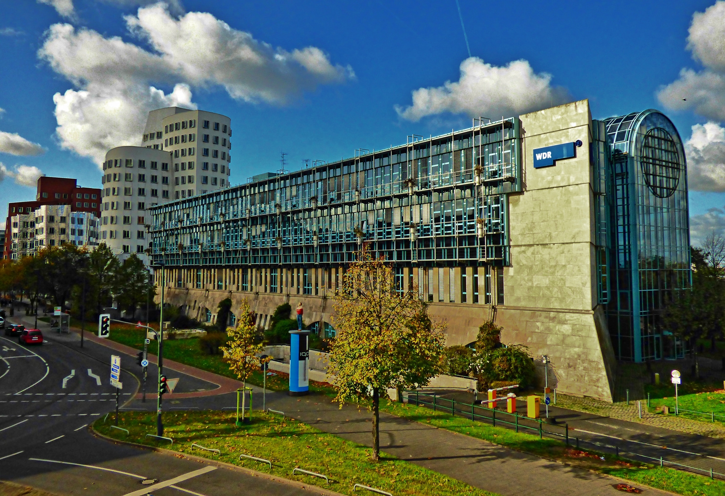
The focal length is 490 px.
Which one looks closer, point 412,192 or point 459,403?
point 459,403

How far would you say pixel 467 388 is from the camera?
1433 inches

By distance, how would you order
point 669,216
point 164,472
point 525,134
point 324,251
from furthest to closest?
1. point 324,251
2. point 669,216
3. point 525,134
4. point 164,472

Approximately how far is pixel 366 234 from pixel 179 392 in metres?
27.1

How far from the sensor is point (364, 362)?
20.5 meters

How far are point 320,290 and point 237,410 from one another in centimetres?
3711

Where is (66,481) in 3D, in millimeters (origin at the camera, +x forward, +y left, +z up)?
(19422, 11729, -9293)

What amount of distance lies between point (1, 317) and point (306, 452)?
7959 cm

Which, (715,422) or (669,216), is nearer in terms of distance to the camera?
(715,422)

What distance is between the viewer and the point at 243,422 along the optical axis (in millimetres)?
27422

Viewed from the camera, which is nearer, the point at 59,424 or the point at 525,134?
the point at 59,424

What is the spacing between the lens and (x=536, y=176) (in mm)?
40562

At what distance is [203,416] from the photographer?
29.4 m

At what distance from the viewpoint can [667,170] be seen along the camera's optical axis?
48906 millimetres

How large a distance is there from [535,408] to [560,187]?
60.9 ft

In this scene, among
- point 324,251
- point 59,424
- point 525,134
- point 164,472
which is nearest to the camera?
point 164,472

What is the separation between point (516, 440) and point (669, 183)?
123 ft

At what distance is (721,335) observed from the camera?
40.3 meters

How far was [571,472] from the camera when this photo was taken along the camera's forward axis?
20.4m

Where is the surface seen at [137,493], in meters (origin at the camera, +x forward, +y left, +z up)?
(18.20, 8.36, -9.14)

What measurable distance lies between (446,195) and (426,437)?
2734cm

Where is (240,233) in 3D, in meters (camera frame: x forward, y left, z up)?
(79.94, 19.97, 2.44)

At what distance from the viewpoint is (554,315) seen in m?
38.1
